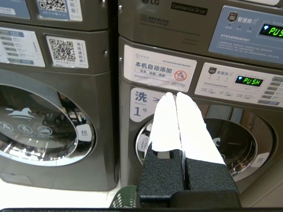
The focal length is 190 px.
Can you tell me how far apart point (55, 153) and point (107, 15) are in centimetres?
68.2

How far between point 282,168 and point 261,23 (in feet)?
2.456

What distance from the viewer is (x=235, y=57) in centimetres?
44.0

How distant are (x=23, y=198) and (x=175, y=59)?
1187 mm

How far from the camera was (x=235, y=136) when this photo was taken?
2.240 feet

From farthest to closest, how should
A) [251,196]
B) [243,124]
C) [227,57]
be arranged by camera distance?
[251,196]
[243,124]
[227,57]

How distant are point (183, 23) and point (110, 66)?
26.6 cm

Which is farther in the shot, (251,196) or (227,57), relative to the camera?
(251,196)

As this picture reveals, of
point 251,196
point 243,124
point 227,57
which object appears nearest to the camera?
point 227,57

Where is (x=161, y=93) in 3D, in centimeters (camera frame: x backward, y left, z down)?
(-56.2, -5.8, -3.8)

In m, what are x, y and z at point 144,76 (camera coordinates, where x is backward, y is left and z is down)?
(-0.535, -0.010, -0.083)

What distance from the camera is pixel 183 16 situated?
40.3 centimetres

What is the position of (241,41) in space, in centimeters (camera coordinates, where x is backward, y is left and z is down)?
(-41.2, -22.4, -14.6)

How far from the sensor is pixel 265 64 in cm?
44.0

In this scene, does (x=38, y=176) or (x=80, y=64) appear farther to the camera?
(x=38, y=176)

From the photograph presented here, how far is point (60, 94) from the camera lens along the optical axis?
2.148 feet

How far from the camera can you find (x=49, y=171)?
1.021 m

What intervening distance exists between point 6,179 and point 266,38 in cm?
139.1

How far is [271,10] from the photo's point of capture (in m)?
0.360

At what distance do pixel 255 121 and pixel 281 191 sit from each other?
1.983 ft

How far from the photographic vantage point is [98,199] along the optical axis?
1156 millimetres

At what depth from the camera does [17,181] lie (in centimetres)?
114.5
